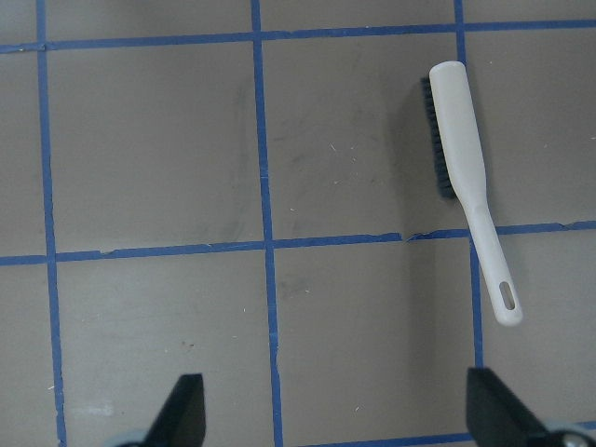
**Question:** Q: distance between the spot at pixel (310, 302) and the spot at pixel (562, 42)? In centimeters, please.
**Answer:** approximately 42.1cm

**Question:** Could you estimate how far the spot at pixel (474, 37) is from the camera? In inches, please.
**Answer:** approximately 19.6in

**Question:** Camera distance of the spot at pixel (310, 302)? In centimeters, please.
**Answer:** approximately 49.3cm

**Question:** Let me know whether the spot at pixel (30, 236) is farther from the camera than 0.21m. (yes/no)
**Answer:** yes

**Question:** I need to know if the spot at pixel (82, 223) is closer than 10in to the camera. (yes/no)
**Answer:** no

